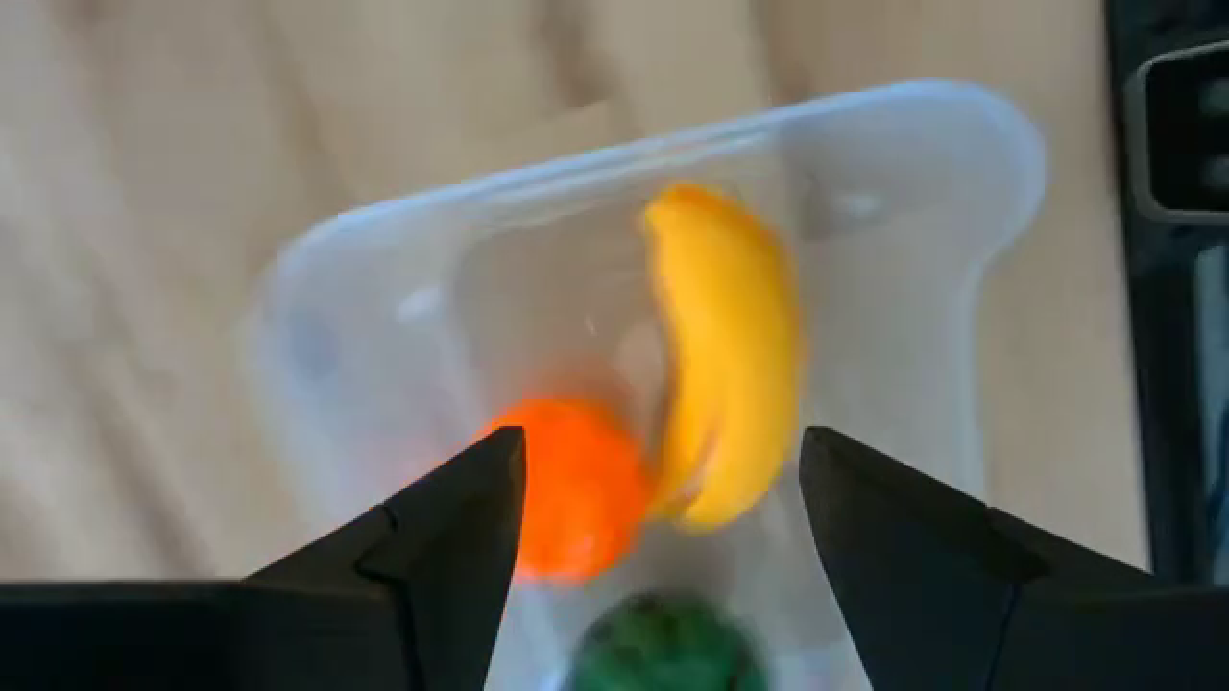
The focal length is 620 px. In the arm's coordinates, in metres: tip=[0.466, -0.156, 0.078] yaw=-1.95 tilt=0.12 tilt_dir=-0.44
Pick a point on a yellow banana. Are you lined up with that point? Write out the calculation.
Yellow banana: pixel (726, 346)
Going straight down, the gripper lands at: (652, 353)
Offset right in the image: about 0.015 m
Offset up in the image: about 0.011 m
Image right, in the arm's axes = (cos(yaw), sin(yaw)) = (cos(-1.95), sin(-1.95)) = (-0.370, -0.929)
Image up, in the arm's axes = (-sin(yaw), cos(yaw)) = (0.929, -0.370)
Move = offset right * image right + offset up * image up = 0.015 * (-0.370, -0.929) + 0.011 * (0.929, -0.370) = (0.005, -0.018) m
Goal = tip + move = (0.466, -0.156) + (0.005, -0.018) = (0.471, -0.174) m
Distance to move = sqrt(0.005^2 + (-0.018)^2) = 0.019 m
Lined up (within 0.02 m)? 0.019 < 0.02, so yes
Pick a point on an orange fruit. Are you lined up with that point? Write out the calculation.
Orange fruit: pixel (567, 486)
Going straight down, the gripper lands at: (652, 353)
Offset right in the image: about -0.023 m
Offset up in the image: about -0.023 m
Image right, in the arm's axes = (cos(yaw), sin(yaw)) = (cos(-1.95), sin(-1.95)) = (-0.370, -0.929)
Image up, in the arm's axes = (-sin(yaw), cos(yaw)) = (0.929, -0.370)
Move = offset right * image right + offset up * image up = -0.023 * (-0.370, -0.929) + (-0.023) * (0.929, -0.370) = (-0.013, 0.030) m
Goal = tip + move = (0.466, -0.156) + (-0.013, 0.030) = (0.453, -0.126) m
Distance to move = sqrt((-0.013)^2 + 0.030^2) = 0.033 m
Lined up (within 0.02 m)? 0.033 >= 0.02, so no
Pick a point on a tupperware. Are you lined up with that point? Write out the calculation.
Tupperware: pixel (346, 288)
Going straight down, the gripper lands at: (652, 353)
Offset right in the image: about -0.090 m
Offset up in the image: about 0.021 m
Image right, in the arm's axes = (cos(yaw), sin(yaw)) = (cos(-1.95), sin(-1.95)) = (-0.370, -0.929)
Image up, in the arm's axes = (-sin(yaw), cos(yaw)) = (0.929, -0.370)
Move = offset right * image right + offset up * image up = -0.090 * (-0.370, -0.929) + 0.021 * (0.929, -0.370) = (0.053, 0.076) m
Goal = tip + move = (0.466, -0.156) + (0.053, 0.076) = (0.519, -0.080) m
Distance to move = sqrt(0.053^2 + 0.076^2) = 0.093 m
Lined up (within 0.02 m)? 0.093 >= 0.02, so no
